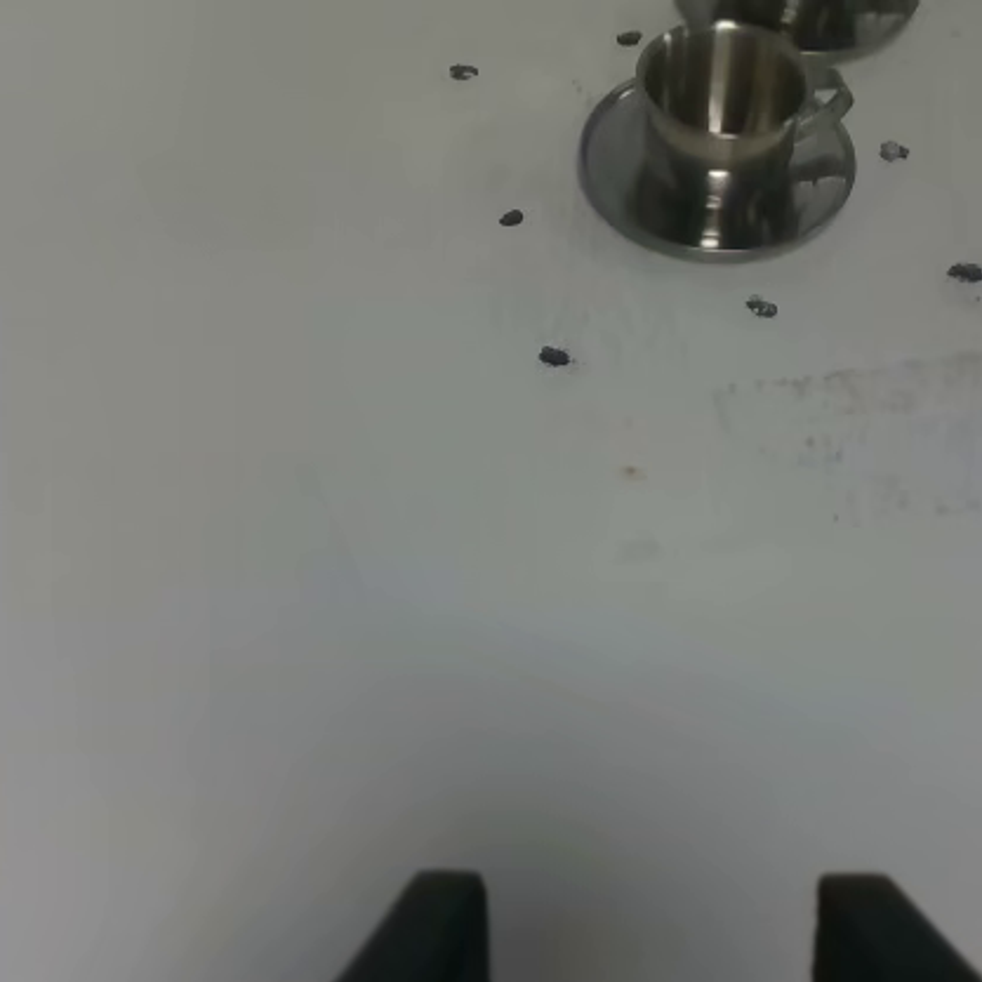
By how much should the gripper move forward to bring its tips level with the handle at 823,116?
39.9 cm
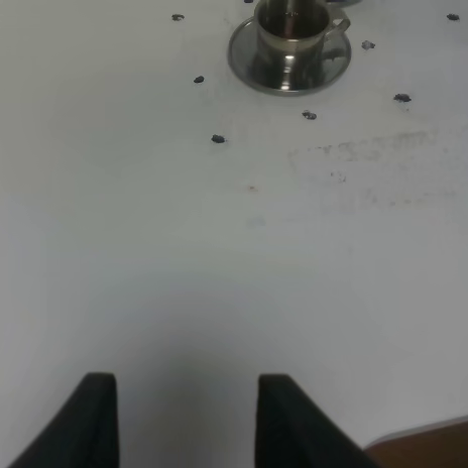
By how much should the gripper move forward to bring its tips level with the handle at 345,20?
39.9 cm
